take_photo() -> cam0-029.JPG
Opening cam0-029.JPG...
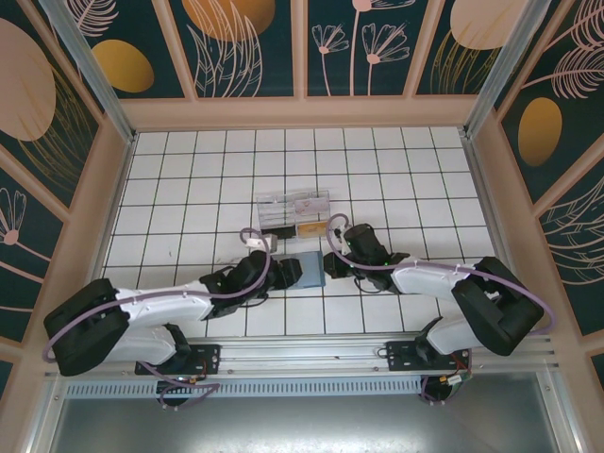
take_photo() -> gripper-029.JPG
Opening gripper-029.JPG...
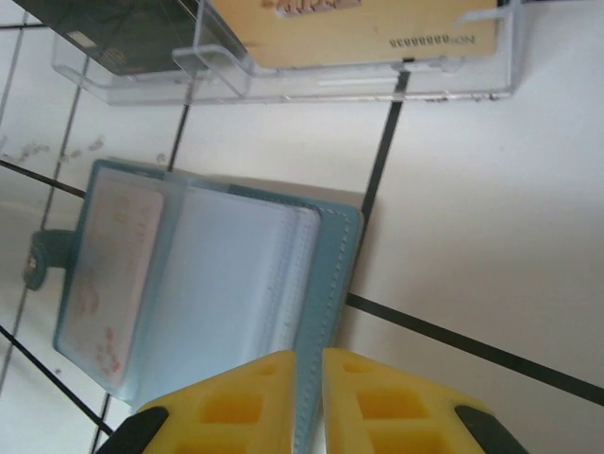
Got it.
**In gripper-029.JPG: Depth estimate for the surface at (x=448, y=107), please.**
The surface at (x=448, y=107) sits about 113 millimeters away.

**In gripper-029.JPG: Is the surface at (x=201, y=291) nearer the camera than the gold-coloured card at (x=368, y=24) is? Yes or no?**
No

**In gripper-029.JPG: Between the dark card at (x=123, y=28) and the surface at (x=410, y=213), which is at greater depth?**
The dark card at (x=123, y=28) is the more distant one.

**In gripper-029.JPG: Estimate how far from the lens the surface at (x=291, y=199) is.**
The camera is 129 millimeters from the surface at (x=291, y=199).

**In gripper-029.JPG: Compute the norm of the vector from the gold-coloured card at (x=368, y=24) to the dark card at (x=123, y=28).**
I'd say 106 millimeters.

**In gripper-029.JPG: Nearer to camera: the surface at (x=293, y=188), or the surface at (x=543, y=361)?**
The surface at (x=543, y=361) is nearer the lens.

